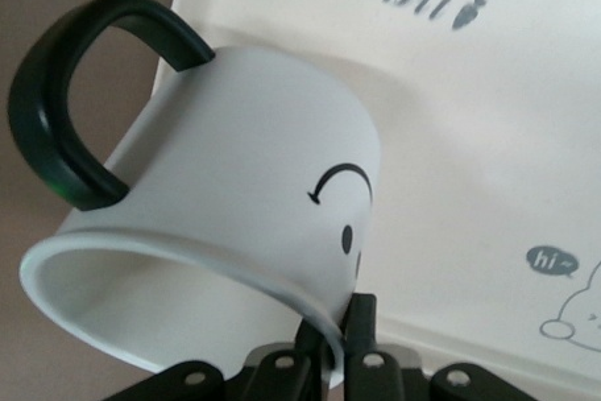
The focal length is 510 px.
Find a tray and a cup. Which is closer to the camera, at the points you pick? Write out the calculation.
Tray: pixel (577, 102), depth ≈ 22.4 cm
Cup: pixel (215, 234), depth ≈ 13.5 cm
Comparison: 13.5 < 22.4
Answer: cup
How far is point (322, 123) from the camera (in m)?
0.18
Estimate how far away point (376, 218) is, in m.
0.24
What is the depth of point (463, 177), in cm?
23.7
